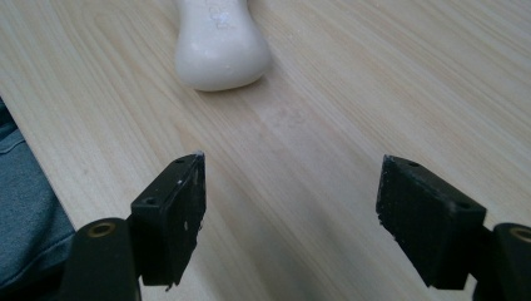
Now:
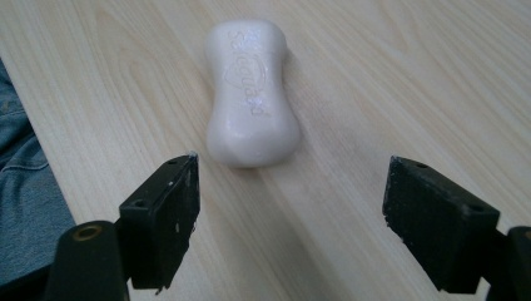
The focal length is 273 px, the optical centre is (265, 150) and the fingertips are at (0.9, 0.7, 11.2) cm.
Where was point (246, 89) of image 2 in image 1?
[210, 7]
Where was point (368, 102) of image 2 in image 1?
[339, 30]
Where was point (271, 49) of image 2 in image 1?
out of view
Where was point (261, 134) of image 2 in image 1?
[227, 46]
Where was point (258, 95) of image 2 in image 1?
[222, 12]
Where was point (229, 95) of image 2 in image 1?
[193, 15]
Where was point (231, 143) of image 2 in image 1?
[198, 60]
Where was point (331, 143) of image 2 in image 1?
[305, 69]
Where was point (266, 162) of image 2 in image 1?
[236, 79]
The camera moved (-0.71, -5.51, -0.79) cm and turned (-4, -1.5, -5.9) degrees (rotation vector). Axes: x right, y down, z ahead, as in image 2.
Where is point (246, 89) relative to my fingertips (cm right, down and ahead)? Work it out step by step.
In image 1: (210, 7)
Lens distortion: small
With the camera's turn undone = (210, 7) rotated by (4, 1.5, 5.9) degrees = (232, -22)
Shift in y = -22 - 89 = -111 px
Pixels from centre = -22 - 150 = -172 px
Depth = (focal length * move down - pixels from centre * move ahead) / shift = (273 * (-5.51) - (-172) * (-0.79)) / (-111) = (-1504.23 - 135.88) / (-111) = -1640.11 / (-111) = 14.8 cm
Right of the camera = (x - centre x) * depth / focal length = (246 - 265) * 14.8 / 273 = -1.0 cm
Down from the camera = (y - centre y) * depth / focal length = (89 - 150) * 14.8 / 273 = -3.3 cm
Offset = (right, down, depth) - fingertips = (-1.0, -3.3, 14.8) - (0.9, 0.7, 11.2) = (-1.9, -4.0, 3.6) cm
Is that point where the fingertips would close? no
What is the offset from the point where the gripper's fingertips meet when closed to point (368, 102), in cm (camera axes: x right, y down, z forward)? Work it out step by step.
In image 1: (339, 30)
Lens distortion: small
With the camera's turn undone = (339, 30) rotated by (4, 1.5, 5.9) degrees = (363, 15)
Shift in y = 15 - 102 = -87 px
Pixels from centre = 15 - 150 = -135 px
Depth = (focal length * move down - pixels from centre * move ahead) / shift = (273 * (-5.51) - (-135) * (-0.79)) / (-87) = (-1504.23 - 106.65) / (-87) = -1610.88 / (-87) = 18.5 cm
Right of the camera = (x - centre x) * depth / focal length = (368 - 265) * 18.5 / 273 = 7.0 cm
Down from the camera = (y - centre y) * depth / focal length = (102 - 150) * 18.5 / 273 = -3.3 cm
Offset = (right, down, depth) - fingertips = (7.0, -3.3, 18.5) - (0.9, 0.7, 11.2) = (6.1, -4.0, 7.3) cm
Is that point where the fingertips would close? no
